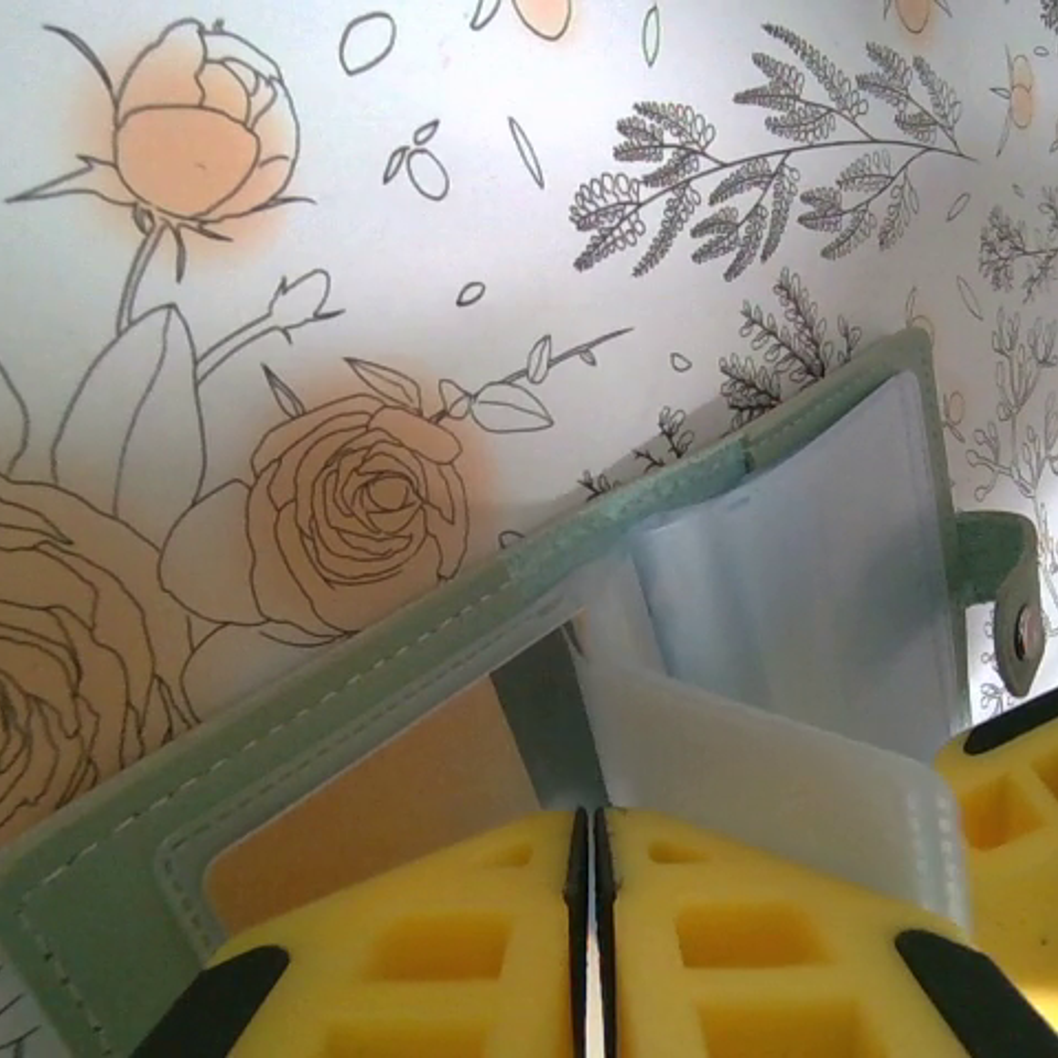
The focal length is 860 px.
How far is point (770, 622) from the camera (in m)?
0.131
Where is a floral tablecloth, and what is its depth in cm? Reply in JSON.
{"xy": [195, 333], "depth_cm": 8.0}
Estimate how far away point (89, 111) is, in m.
0.073
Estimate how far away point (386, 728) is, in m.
0.090
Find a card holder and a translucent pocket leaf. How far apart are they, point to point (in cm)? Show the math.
Card holder: at (305, 739), depth ≈ 8.5 cm
Translucent pocket leaf: at (790, 770), depth ≈ 8.9 cm
Gap in the image plane ≈ 4.9 cm
Depth gap = 8.9 - 8.5 = 0.4 cm
Straight-line distance = √(gap in the image plane² + depth gap²) = √(4.9² + 0.4²) = 4.9 cm
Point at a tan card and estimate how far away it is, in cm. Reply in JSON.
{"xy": [382, 805], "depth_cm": 9.0}
